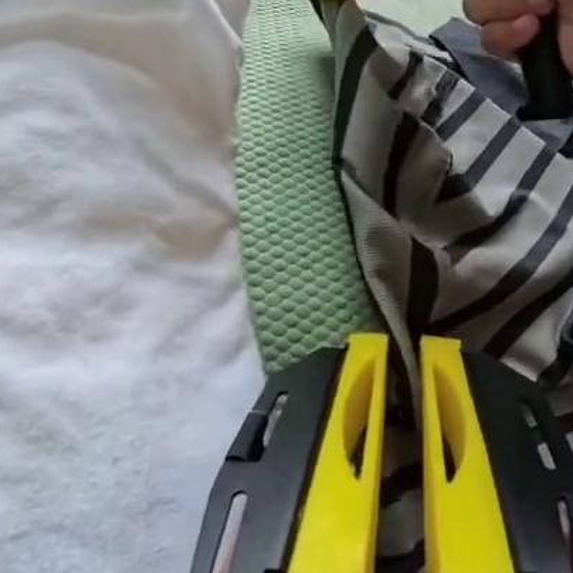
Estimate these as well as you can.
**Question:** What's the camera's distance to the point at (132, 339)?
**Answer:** 99 millimetres.

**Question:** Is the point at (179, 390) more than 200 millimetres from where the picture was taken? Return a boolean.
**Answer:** False

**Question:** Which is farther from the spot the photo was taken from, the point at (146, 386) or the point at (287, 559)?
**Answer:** The point at (146, 386).

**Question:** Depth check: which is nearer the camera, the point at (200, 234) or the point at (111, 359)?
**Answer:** The point at (111, 359).

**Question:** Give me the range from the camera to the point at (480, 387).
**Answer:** 89 millimetres.

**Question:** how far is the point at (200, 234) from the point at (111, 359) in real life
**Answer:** 46 millimetres.

